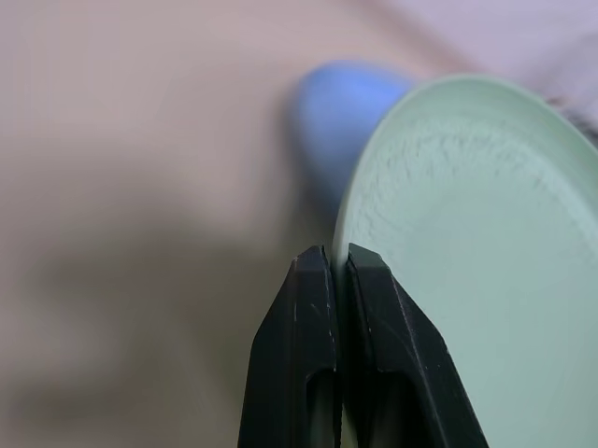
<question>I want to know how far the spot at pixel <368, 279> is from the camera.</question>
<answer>~7.5 cm</answer>
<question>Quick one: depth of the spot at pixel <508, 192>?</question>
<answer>~16.4 cm</answer>
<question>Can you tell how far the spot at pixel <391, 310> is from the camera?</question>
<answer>~6.9 cm</answer>
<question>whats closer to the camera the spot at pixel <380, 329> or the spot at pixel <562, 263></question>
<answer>the spot at pixel <380, 329></answer>
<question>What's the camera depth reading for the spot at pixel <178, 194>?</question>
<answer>~14.9 cm</answer>
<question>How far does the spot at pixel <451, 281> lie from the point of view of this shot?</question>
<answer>~13.4 cm</answer>
